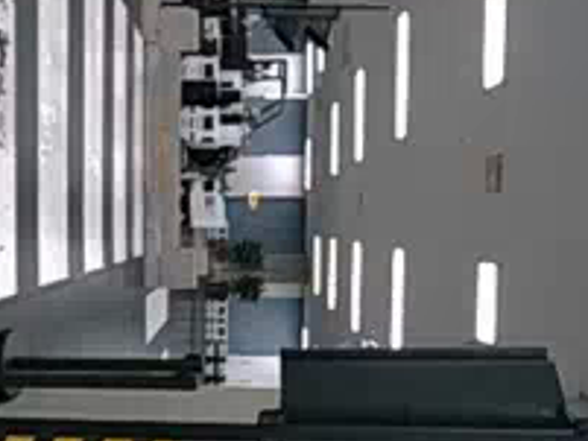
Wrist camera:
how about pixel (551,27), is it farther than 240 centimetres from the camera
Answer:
Yes
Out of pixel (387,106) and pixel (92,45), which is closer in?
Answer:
Pixel (92,45)
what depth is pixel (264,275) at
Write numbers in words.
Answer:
One thousand three hundred twenty-four centimetres
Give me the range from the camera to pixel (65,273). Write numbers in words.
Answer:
Three hundred fifty-eight centimetres
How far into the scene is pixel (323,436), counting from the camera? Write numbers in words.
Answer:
One hundred fifty-seven centimetres
